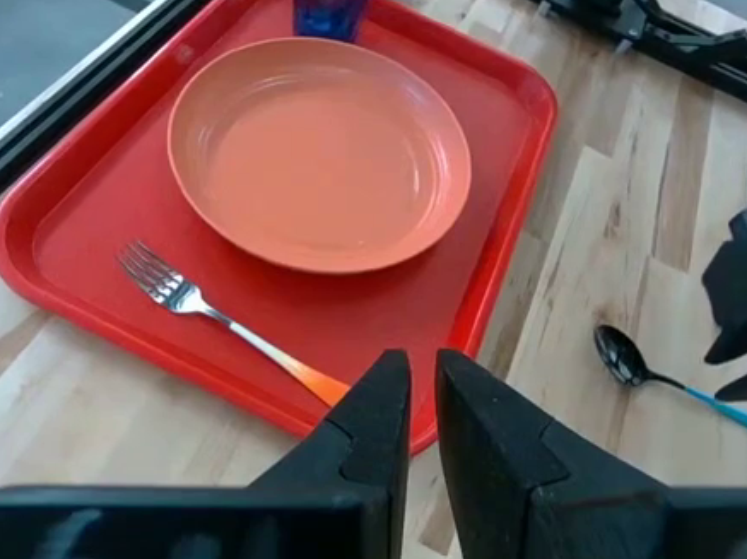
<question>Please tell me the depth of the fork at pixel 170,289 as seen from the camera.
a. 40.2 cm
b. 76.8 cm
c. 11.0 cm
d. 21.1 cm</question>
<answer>a.</answer>
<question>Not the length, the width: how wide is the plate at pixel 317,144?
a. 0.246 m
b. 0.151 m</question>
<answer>a.</answer>
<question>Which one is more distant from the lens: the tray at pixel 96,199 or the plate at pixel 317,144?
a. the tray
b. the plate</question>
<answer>b.</answer>
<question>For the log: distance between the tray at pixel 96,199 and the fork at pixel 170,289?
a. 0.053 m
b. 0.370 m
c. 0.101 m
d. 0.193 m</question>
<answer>c.</answer>
